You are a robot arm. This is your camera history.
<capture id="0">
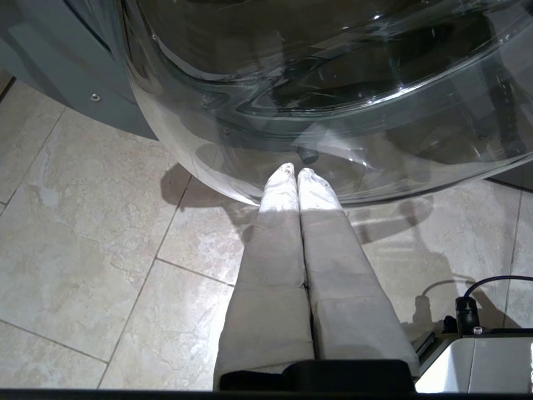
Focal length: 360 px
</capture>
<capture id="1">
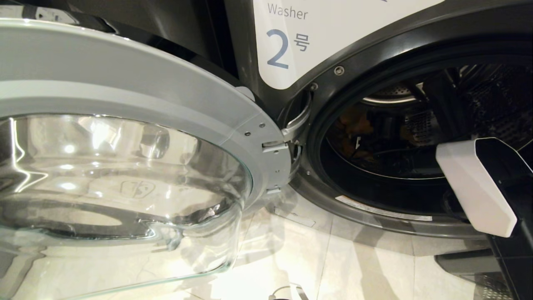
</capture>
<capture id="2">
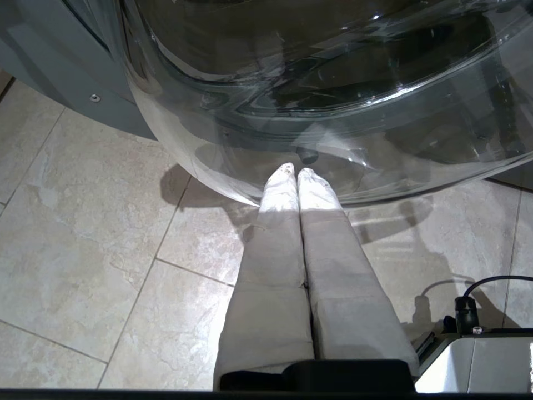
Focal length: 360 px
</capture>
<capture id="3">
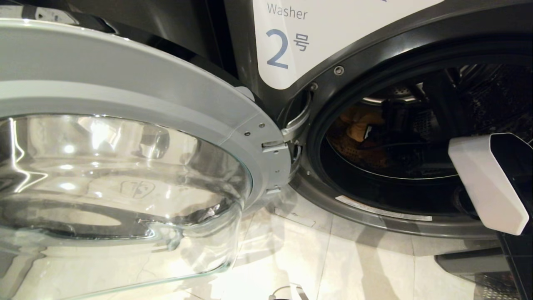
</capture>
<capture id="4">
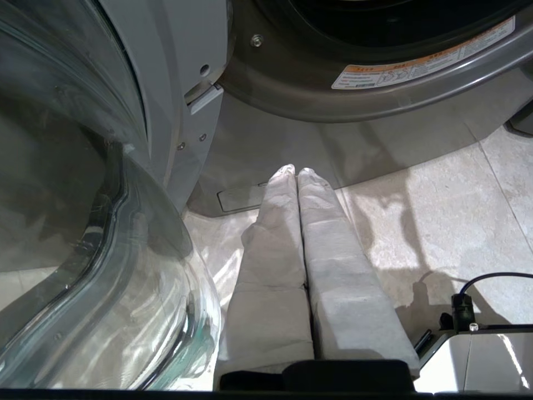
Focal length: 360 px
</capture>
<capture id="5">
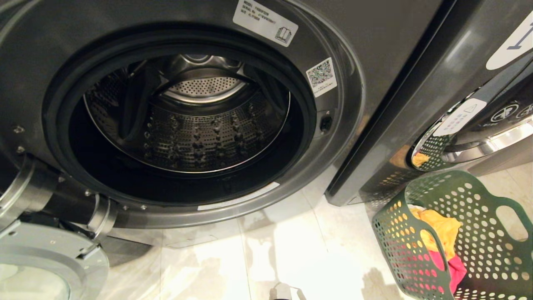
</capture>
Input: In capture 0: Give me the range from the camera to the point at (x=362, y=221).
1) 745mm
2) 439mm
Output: 1) 745mm
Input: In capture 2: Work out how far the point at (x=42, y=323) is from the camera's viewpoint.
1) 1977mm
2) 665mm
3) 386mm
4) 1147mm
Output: 2) 665mm
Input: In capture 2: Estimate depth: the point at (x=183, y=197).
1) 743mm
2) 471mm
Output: 1) 743mm
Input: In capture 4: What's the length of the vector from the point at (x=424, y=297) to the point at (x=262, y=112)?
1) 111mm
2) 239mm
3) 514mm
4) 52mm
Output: 3) 514mm
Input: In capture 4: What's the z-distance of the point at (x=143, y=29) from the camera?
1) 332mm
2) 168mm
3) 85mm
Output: 2) 168mm
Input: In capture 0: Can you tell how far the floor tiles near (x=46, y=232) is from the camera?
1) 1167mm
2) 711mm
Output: 2) 711mm
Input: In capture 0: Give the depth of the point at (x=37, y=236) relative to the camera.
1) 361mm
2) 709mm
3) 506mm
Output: 2) 709mm
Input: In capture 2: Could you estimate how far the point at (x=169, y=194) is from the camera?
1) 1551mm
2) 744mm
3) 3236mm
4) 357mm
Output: 2) 744mm
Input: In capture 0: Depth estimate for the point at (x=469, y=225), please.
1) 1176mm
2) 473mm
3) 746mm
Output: 3) 746mm
